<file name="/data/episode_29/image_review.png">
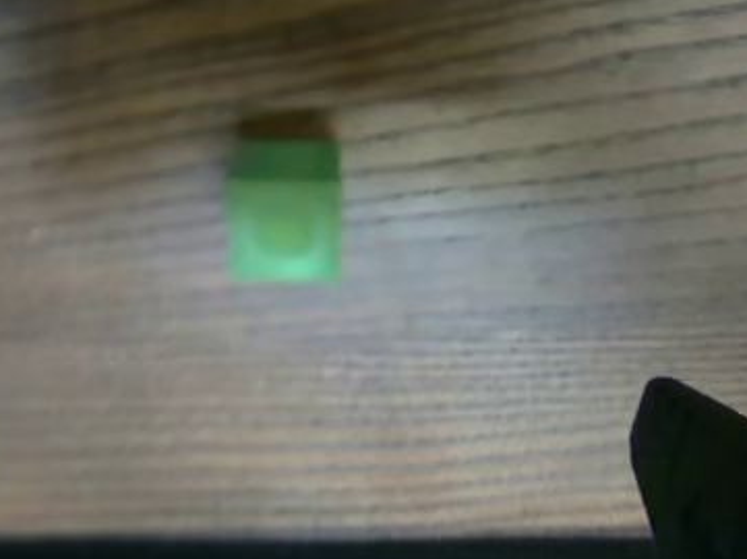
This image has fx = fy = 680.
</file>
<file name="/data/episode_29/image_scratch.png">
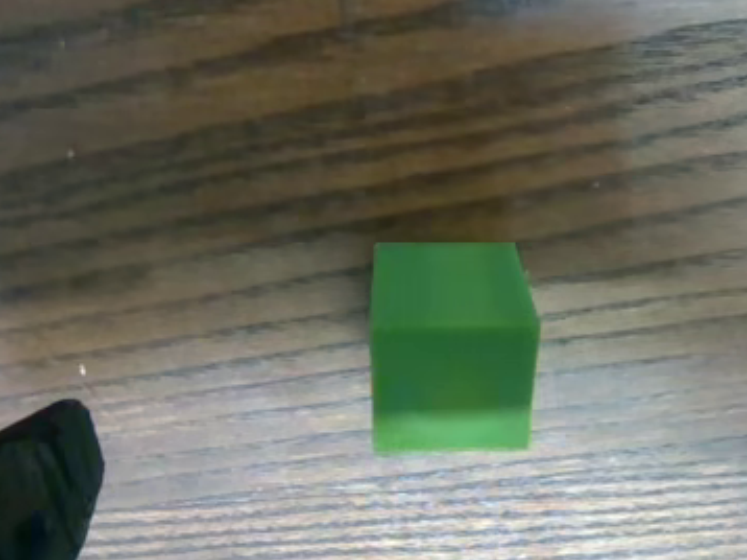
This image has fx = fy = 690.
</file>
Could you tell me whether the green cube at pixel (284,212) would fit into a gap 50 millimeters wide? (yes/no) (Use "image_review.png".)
Yes.
